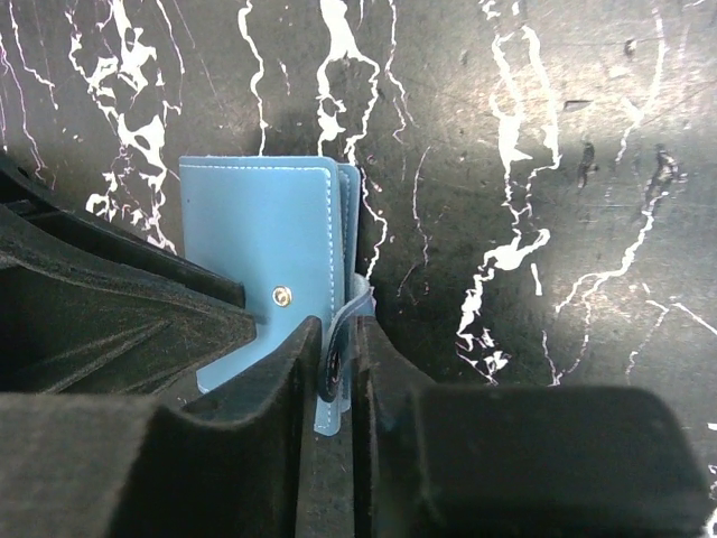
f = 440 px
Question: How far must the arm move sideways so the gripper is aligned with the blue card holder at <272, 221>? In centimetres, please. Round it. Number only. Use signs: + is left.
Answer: 2

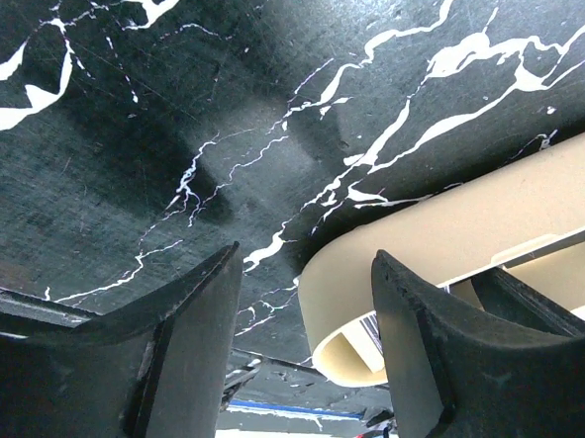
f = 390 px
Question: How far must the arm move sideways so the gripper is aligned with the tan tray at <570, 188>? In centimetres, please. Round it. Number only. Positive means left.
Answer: -10

